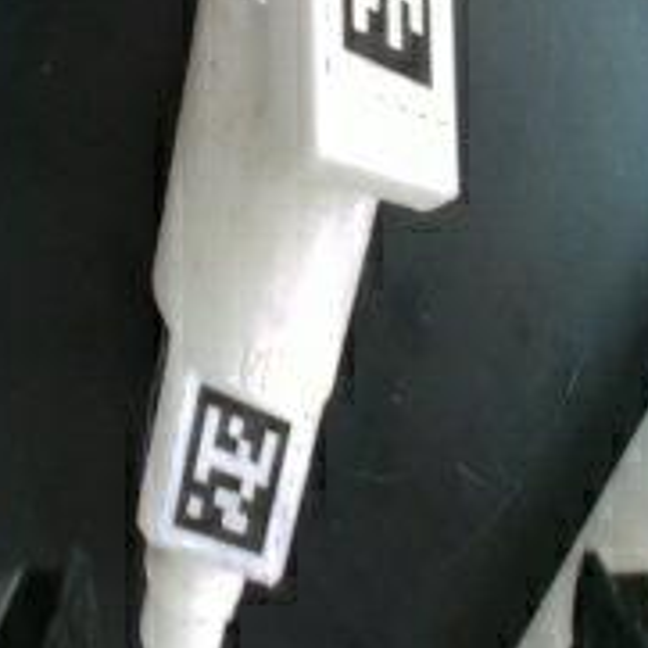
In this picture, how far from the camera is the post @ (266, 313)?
roughly 4 inches

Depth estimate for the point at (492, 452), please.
roughly 7 inches

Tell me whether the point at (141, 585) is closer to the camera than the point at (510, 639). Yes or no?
yes

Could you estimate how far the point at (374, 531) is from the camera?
roughly 7 inches

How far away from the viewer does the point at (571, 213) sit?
roughly 7 inches

